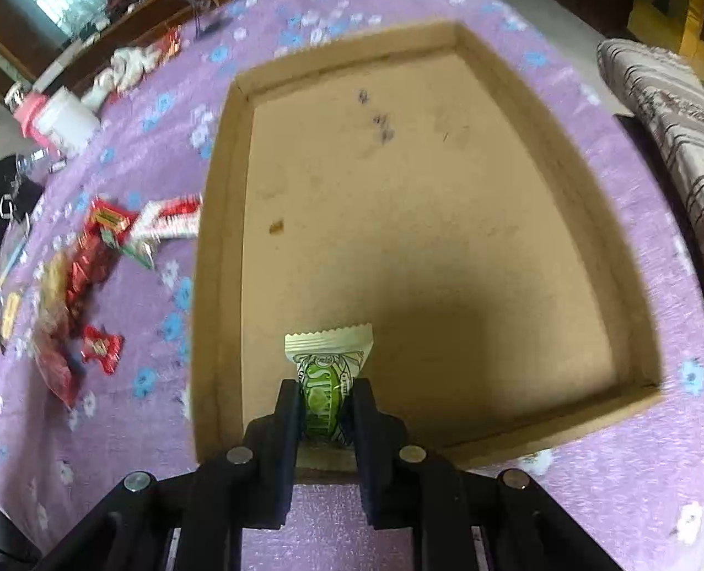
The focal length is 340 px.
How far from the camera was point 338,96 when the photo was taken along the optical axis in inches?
9.71

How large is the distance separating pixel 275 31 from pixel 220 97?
0.144m

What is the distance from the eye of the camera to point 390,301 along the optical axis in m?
0.168

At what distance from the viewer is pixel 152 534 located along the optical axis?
0.049 m

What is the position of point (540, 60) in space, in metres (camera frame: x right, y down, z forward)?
(0.167, -0.195, 0.212)

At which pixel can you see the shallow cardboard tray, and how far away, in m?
[565,151], 0.147 m

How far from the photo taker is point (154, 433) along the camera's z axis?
173mm

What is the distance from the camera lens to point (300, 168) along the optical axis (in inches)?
8.75

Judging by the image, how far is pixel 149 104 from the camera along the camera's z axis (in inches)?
14.00

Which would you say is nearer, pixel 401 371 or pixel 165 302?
pixel 401 371

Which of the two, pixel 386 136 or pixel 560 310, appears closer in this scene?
pixel 560 310

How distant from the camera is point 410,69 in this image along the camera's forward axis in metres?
0.242

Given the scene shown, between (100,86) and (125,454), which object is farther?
(100,86)

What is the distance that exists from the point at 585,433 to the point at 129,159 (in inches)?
17.48

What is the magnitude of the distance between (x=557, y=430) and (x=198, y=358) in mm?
158

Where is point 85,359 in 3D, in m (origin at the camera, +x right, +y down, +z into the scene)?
(-0.211, 0.057, 0.203)

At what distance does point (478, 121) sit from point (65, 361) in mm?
373

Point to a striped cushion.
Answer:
(703, 195)

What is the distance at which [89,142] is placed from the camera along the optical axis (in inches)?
15.26
